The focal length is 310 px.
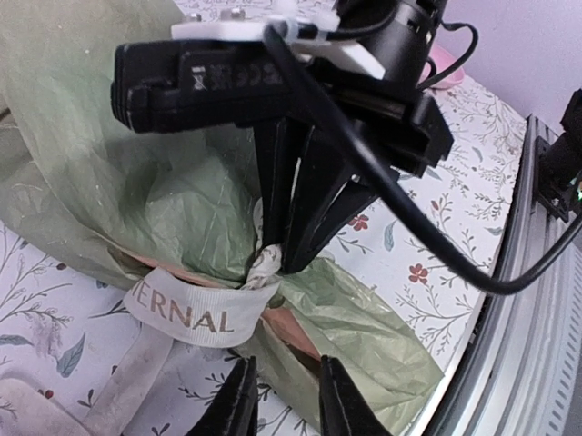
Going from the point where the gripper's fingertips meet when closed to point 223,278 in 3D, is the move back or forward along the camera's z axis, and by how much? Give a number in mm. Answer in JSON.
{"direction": "forward", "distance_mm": 59}

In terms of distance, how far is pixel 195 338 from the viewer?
11.7cm

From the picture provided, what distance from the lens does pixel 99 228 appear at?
0.124 m

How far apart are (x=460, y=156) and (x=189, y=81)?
0.342 meters

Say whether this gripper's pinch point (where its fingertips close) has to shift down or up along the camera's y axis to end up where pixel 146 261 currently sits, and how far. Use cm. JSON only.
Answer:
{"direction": "up", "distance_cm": 3.0}

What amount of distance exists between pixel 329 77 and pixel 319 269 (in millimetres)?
109

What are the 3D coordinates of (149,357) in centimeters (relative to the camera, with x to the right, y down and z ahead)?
(-8.1, 8.4, 15.5)

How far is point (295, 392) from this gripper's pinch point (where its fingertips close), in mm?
60

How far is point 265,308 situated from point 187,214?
0.063 m

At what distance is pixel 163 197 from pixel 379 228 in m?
0.163

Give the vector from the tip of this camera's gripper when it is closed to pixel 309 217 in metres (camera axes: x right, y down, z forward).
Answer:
(0.009, -0.050, 0.047)

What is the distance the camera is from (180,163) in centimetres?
16.7

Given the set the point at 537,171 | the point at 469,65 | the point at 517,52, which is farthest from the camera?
the point at 469,65

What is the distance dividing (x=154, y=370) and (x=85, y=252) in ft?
0.252

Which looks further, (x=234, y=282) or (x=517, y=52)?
(x=517, y=52)

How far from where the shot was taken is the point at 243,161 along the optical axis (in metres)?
0.186

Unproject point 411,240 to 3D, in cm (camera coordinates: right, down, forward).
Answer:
(10.0, 2.1, 23.7)

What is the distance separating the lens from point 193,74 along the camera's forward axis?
0.066 meters

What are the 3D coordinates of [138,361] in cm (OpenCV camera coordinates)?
(-8.7, 8.6, 15.2)

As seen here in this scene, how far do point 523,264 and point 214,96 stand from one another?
319 millimetres

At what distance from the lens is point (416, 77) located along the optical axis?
0.127m

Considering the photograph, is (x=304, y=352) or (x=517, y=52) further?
(x=517, y=52)

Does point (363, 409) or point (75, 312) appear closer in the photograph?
point (363, 409)

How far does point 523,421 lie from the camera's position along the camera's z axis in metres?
0.157

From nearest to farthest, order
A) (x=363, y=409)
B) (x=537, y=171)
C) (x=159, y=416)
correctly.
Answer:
(x=363, y=409) → (x=159, y=416) → (x=537, y=171)

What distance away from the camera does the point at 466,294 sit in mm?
217

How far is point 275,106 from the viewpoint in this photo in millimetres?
92
